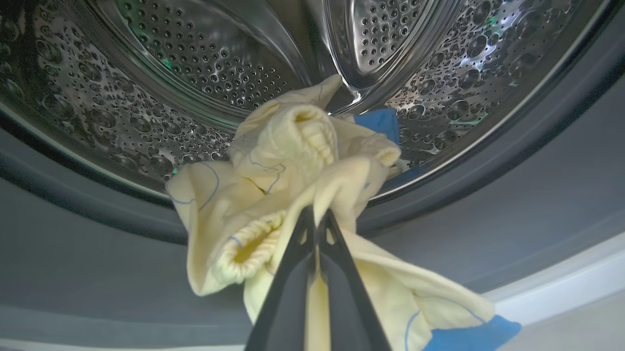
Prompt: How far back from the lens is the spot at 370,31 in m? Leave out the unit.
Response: 0.291

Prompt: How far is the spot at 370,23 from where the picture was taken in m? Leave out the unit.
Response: 0.285

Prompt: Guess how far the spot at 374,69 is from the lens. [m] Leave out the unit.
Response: 0.322

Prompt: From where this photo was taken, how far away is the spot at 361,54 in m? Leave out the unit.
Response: 0.309

